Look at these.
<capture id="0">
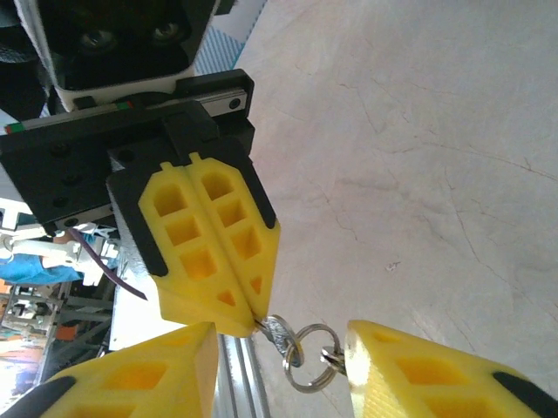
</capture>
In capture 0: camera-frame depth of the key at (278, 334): 0.10 meters.
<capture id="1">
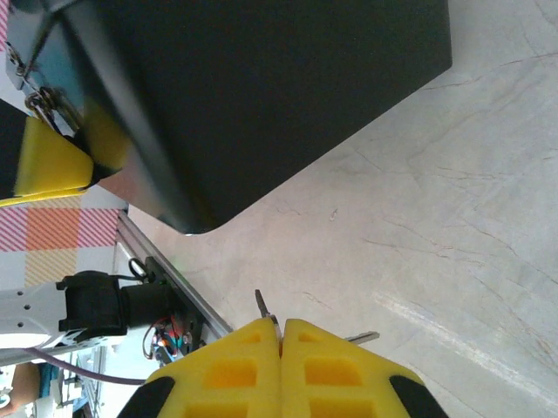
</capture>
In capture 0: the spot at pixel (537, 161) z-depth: 0.16 meters.
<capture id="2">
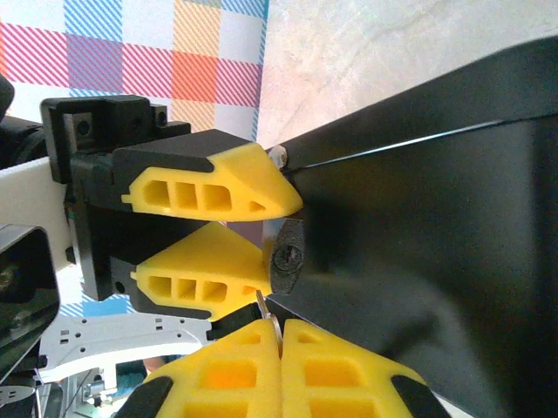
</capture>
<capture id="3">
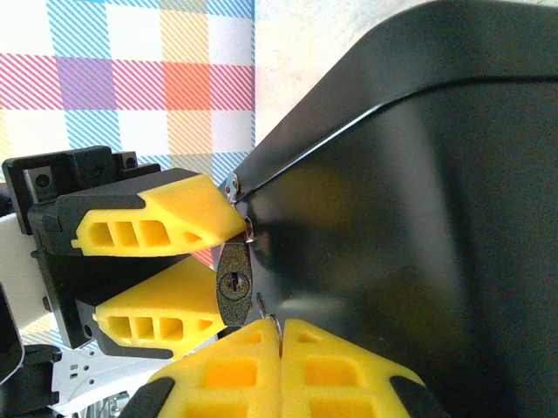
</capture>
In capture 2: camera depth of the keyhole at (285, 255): 0.13 meters.
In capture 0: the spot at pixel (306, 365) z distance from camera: 0.26 meters.
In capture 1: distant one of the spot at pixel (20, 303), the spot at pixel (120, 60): The spot at pixel (20, 303).
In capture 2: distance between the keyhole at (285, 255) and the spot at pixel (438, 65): 0.26 meters.
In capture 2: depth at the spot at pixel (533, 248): 0.07 meters.
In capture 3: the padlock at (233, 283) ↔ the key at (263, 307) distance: 0.03 meters.
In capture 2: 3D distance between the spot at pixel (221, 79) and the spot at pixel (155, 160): 0.63 meters.
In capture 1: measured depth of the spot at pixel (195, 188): 0.11 meters.
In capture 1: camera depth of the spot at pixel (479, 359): 0.18 meters.
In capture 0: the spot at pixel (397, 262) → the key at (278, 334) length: 0.14 meters.
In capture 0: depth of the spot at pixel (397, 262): 0.22 meters.
